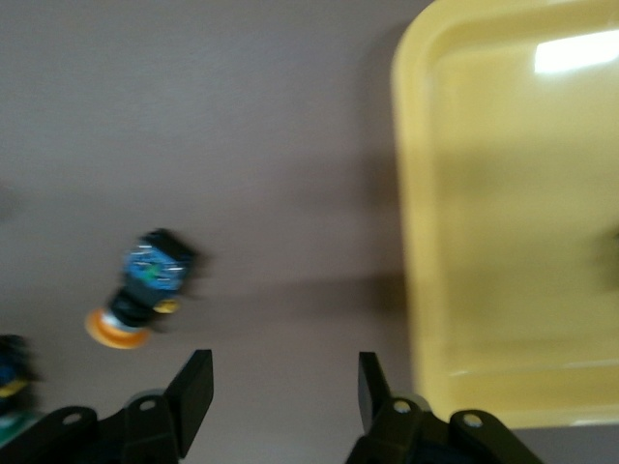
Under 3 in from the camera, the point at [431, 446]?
no
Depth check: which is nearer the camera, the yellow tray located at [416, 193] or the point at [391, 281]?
the yellow tray located at [416, 193]
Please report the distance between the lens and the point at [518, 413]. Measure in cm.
24.4 cm
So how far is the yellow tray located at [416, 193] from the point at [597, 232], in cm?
12.9 cm
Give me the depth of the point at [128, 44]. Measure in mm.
227 mm
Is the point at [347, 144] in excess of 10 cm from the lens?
yes
